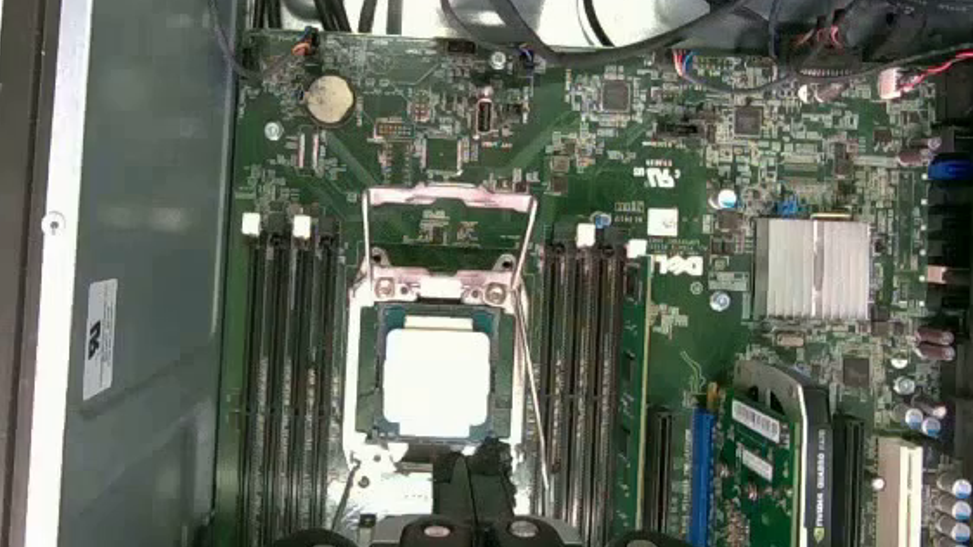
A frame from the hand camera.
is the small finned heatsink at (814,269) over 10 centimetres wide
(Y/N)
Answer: N.
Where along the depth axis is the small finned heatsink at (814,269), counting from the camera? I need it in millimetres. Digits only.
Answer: 286
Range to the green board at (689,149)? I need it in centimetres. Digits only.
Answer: 29.8
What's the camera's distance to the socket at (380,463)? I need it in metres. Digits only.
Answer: 0.288
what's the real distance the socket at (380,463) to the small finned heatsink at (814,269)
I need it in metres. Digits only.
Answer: 0.200
